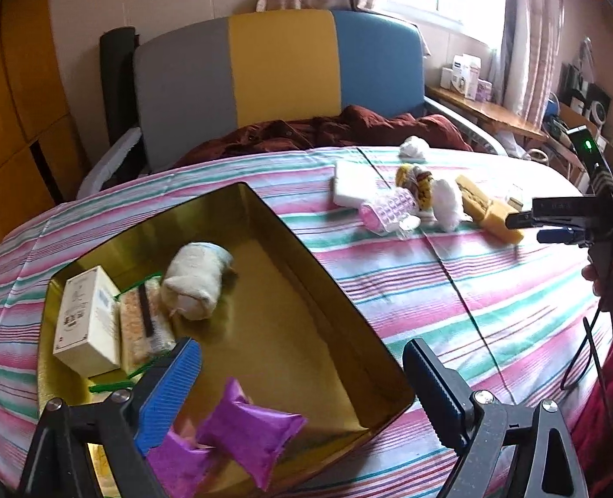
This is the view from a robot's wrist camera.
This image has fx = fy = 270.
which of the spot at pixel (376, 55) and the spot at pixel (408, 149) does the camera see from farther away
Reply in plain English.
The spot at pixel (376, 55) is the farther one.

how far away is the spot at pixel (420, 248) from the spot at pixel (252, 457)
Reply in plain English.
Around 26.6 cm.

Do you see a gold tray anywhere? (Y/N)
Y

